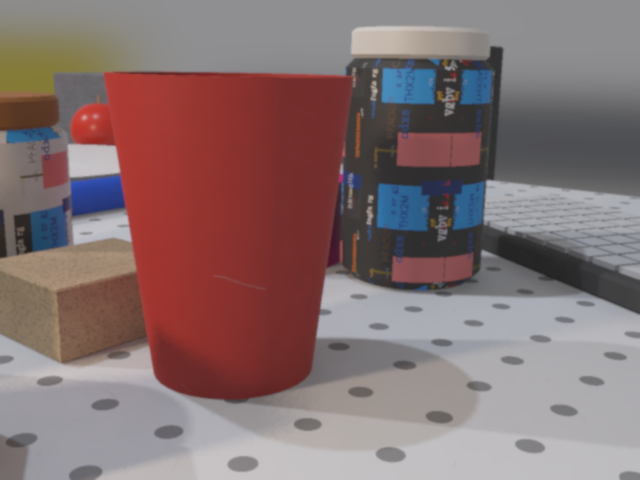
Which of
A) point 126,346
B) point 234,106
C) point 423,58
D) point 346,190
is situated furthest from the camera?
point 346,190

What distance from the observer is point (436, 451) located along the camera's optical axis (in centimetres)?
22.8

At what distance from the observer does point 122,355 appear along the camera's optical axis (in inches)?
11.69

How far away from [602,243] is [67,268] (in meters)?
0.29

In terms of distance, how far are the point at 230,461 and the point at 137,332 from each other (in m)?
0.11

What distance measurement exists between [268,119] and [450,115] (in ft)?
0.52

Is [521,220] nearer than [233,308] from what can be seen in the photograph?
No

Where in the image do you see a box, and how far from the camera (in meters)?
(72, 299), 0.286 meters

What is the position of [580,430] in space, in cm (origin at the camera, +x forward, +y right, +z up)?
(24.3, 8.4, -6.2)

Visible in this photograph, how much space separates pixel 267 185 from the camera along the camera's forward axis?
0.24 metres

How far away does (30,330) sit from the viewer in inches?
11.75

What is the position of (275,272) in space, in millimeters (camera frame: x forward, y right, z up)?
(248, -15, -11)

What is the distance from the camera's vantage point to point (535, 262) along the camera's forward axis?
1.398ft

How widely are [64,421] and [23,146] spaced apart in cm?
15.3

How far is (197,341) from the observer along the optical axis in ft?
0.83

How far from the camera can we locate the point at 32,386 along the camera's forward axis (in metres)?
0.27

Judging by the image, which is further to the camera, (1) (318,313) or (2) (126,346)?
(2) (126,346)

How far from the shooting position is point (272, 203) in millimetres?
239
